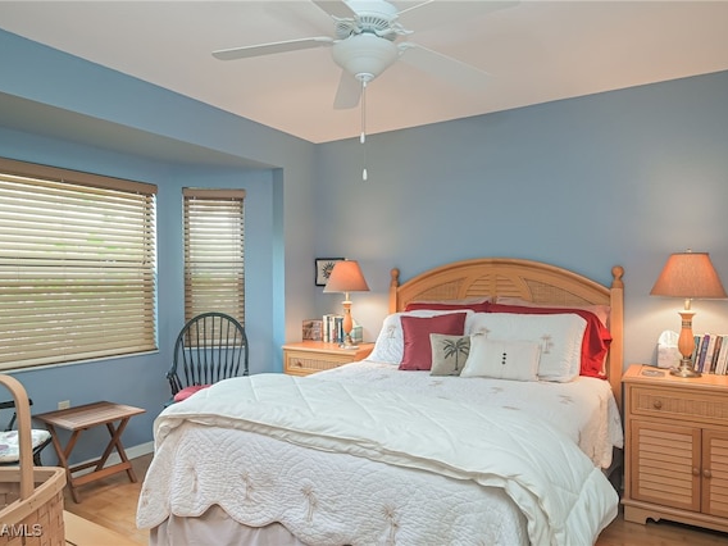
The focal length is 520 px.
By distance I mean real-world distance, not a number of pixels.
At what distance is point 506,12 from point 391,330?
2.10 m

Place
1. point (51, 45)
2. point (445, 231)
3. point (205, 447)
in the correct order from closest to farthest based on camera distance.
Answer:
1. point (205, 447)
2. point (51, 45)
3. point (445, 231)

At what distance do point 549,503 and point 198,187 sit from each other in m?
3.68

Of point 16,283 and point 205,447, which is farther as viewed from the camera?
point 16,283

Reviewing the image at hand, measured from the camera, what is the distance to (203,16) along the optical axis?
2.43 metres

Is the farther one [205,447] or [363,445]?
[205,447]

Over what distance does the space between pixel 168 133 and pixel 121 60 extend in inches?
22.0

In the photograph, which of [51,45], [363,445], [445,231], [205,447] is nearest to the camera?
[363,445]

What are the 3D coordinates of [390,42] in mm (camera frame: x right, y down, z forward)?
(100, -878, 2002)

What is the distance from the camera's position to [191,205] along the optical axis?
4.37 m

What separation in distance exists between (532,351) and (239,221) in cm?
266

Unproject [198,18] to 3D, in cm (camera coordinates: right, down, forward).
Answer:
(-78, -119, 246)

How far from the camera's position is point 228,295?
4453 mm

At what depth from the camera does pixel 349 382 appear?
9.27ft

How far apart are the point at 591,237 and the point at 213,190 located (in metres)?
2.95

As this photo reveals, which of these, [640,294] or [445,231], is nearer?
[640,294]

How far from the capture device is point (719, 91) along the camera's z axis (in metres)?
3.11

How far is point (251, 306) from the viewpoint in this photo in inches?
177

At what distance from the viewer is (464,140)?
3.99 metres

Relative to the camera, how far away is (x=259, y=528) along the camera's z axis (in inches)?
79.7

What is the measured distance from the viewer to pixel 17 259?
3336 millimetres

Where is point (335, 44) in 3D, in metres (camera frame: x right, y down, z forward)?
(-0.11, -0.87, 2.00)

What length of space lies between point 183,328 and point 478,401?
8.40 feet
